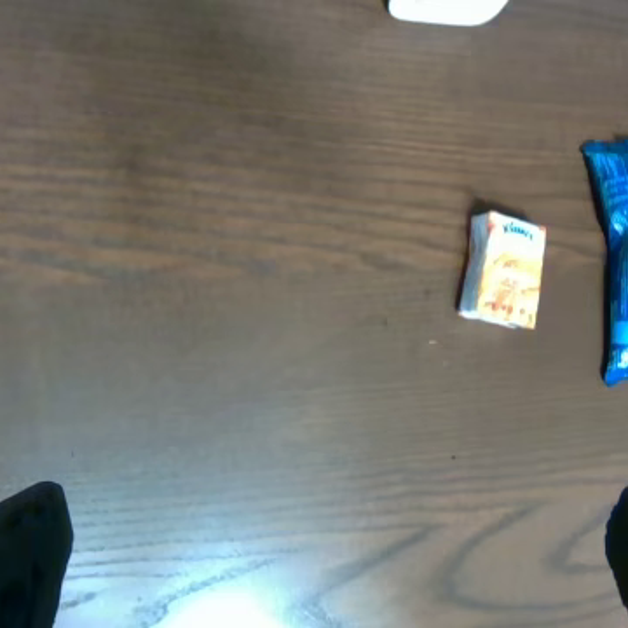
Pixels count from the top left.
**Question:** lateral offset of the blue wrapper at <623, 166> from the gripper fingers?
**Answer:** From here, 22.7 centimeters to the right.

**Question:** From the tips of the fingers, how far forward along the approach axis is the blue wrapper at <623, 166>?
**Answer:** That'd be 38.0 centimeters.

